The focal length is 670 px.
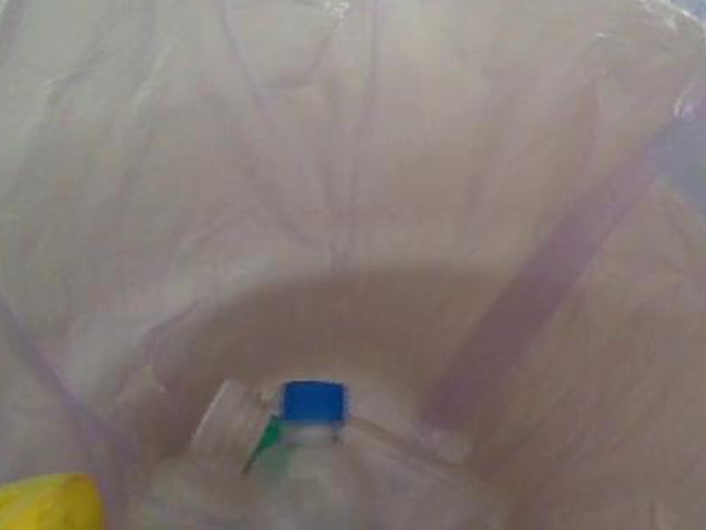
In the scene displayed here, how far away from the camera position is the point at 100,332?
0.257 m

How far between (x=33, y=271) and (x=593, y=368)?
0.218 metres

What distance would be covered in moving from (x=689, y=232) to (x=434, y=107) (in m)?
0.103

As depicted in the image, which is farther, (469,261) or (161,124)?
(469,261)

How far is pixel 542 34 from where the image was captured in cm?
21.3

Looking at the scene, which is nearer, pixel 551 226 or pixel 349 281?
pixel 551 226

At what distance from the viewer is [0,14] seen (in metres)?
0.158

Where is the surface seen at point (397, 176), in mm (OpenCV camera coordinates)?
(19, -37, 282)

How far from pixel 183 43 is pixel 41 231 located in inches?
2.72

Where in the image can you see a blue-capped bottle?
(303,529)

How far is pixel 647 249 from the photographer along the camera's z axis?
0.233 m

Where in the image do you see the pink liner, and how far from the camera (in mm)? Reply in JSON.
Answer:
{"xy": [380, 105], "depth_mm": 250}

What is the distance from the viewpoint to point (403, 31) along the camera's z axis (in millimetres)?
222

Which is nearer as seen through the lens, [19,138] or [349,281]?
[19,138]

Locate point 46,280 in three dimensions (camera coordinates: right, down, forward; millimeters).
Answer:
(-94, 5, 214)

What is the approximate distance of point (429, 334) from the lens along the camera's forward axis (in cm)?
36.9

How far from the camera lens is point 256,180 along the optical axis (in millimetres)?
267

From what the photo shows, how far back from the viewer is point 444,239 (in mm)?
308

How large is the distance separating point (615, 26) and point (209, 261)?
7.27 inches
